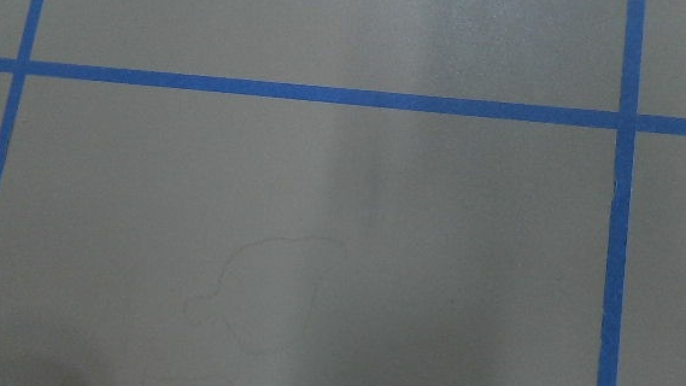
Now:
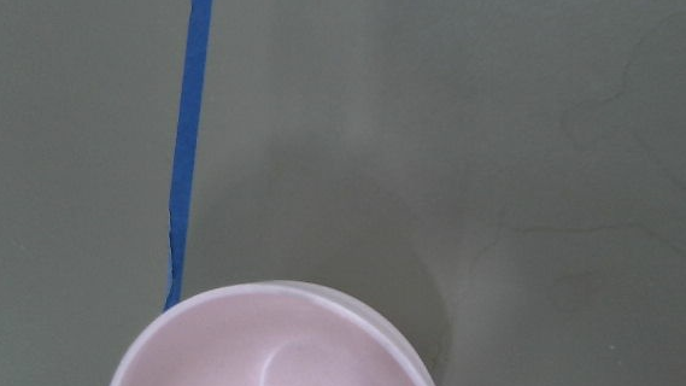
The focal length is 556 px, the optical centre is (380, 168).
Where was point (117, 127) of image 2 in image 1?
out of view
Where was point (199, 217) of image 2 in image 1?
out of view
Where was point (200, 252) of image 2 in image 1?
out of view
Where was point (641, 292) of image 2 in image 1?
out of view
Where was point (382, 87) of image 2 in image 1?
[85, 283]
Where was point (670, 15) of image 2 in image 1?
[246, 246]
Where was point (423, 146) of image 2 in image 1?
[106, 322]
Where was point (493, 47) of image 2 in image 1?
[150, 261]
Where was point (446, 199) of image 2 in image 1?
[116, 357]
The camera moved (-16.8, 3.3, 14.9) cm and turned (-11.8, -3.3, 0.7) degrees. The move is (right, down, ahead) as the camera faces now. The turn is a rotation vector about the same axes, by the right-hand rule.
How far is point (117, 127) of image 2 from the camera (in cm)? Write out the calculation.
Match in image 1: out of view, so can't triangulate
Estimated depth ≈ 24.7 cm
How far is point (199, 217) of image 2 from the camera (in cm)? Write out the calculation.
Match in image 1: out of view, so can't triangulate
Estimated depth ≈ 24.1 cm
